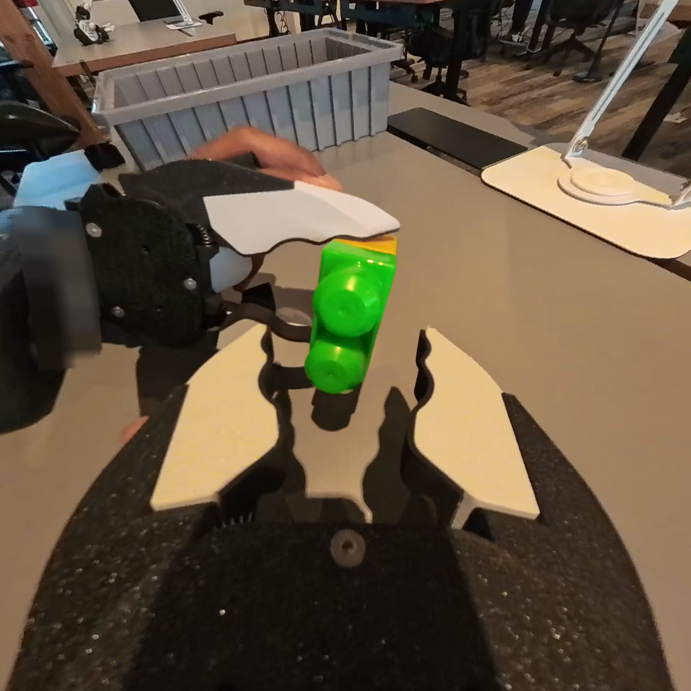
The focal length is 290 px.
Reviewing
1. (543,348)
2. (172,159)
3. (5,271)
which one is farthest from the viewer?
(172,159)

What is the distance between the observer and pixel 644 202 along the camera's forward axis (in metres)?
0.31

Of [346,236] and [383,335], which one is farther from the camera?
[383,335]

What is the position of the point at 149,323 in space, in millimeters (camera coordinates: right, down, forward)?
(-104, -12, 154)

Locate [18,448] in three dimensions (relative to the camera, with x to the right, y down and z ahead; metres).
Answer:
(-0.232, 0.073, 0.206)

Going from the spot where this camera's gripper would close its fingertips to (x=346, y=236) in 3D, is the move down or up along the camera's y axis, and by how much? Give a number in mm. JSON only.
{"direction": "up", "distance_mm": 45}

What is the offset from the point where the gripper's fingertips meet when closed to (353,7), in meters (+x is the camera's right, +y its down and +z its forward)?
(0.063, -2.523, 2.025)

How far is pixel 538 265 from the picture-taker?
27.5cm

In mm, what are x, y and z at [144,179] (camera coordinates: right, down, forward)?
(-85, -71, 123)

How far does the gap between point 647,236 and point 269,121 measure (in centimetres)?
47.4

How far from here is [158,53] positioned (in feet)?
4.14

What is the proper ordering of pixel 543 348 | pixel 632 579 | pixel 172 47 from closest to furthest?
pixel 632 579 → pixel 543 348 → pixel 172 47

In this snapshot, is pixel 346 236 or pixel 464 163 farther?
pixel 464 163

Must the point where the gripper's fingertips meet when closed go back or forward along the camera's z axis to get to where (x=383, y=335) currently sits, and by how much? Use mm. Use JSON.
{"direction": "forward", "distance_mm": 95}

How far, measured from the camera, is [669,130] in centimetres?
206.3

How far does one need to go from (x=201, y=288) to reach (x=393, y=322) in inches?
5.96

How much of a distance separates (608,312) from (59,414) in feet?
1.44

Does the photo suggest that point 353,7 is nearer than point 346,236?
No

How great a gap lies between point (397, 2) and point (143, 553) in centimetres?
261.7

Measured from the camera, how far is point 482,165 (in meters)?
0.40

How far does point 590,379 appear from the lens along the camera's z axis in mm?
203

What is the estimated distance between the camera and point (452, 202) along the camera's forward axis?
1.150 feet

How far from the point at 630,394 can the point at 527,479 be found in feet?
0.64

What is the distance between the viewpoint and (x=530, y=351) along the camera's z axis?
0.722 feet

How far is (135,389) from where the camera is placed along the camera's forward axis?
0.748 ft

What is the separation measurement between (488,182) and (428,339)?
34.9 centimetres

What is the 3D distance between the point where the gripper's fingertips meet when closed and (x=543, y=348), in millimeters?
169
